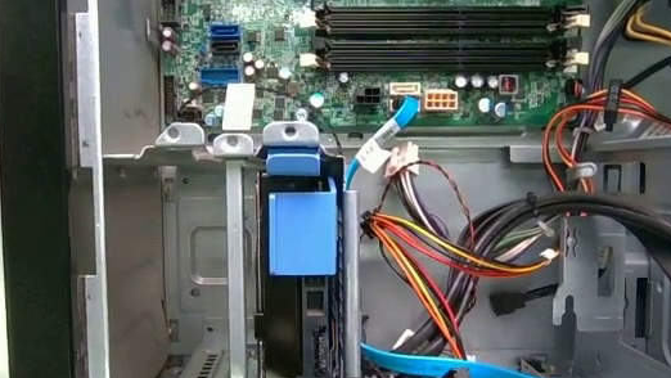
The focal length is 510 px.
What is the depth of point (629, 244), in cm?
28.1
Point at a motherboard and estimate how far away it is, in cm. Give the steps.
Position in the image: (346, 1)
Edge pixels: (161, 9), (580, 9)
Span in the image = 580 - 161 = 419 px
Real span ≈ 23.6 cm
Depth = focal length × real span / span in the image = 510 × 23.6 / 419 = 28.7 cm
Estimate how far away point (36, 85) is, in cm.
14.1
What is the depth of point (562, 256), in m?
0.258
